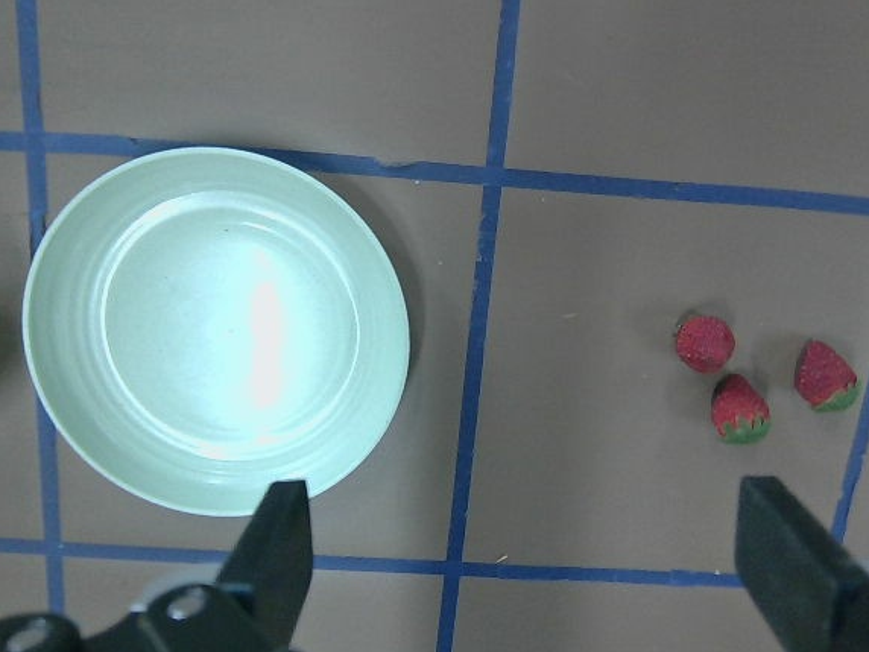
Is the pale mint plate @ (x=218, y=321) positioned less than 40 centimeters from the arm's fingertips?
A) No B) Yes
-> B)
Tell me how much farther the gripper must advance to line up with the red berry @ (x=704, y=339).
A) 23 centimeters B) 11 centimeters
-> A)
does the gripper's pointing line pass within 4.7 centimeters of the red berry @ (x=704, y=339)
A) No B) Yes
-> A)
